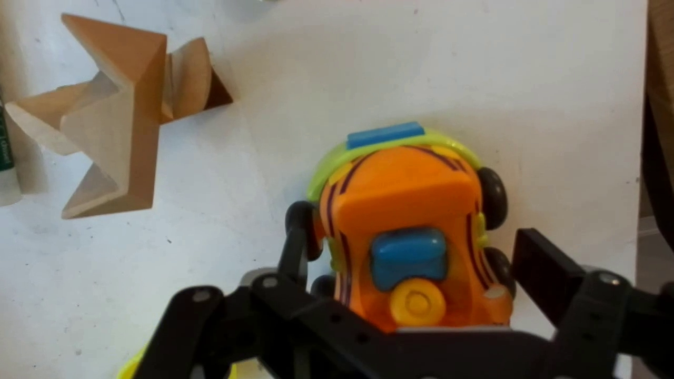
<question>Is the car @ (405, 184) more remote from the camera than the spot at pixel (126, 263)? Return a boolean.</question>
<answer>False</answer>
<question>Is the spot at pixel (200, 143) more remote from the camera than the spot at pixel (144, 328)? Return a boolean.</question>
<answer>False</answer>
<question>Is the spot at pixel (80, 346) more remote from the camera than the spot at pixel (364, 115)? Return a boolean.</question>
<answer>True</answer>
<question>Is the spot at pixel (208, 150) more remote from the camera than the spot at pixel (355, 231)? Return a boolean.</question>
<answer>True</answer>
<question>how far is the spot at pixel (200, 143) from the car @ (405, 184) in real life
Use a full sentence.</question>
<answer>The spot at pixel (200, 143) lies at a distance from the car @ (405, 184) of about 102 millimeters.</answer>
